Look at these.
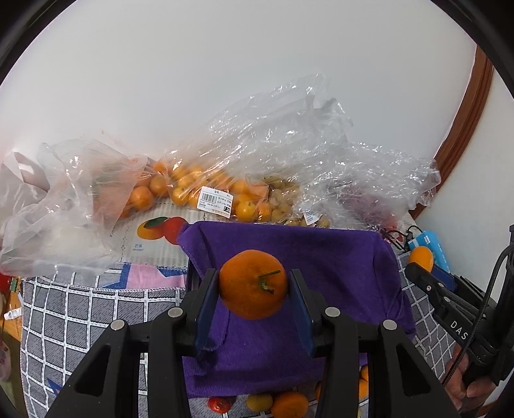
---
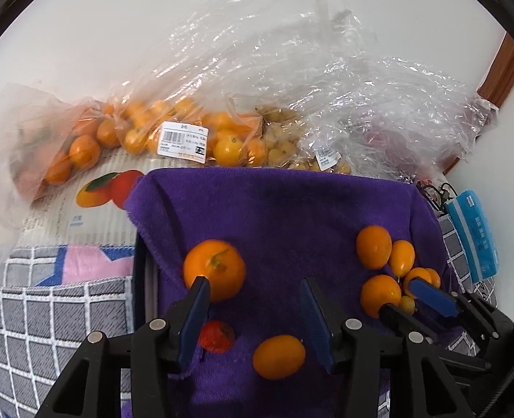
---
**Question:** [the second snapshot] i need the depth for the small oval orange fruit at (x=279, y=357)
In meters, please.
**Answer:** 0.116

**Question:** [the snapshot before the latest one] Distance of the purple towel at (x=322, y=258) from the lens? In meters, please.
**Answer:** 0.293

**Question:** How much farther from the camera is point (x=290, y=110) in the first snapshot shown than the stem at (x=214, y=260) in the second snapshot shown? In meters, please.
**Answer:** 0.103

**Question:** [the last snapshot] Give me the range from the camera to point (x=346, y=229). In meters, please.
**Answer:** 0.217

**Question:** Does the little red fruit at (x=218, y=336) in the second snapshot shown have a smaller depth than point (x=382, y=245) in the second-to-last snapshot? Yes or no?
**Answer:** Yes.

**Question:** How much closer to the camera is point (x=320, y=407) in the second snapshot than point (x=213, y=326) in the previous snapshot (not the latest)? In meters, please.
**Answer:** 0.074

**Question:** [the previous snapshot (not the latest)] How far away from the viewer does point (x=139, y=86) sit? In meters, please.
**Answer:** 0.233

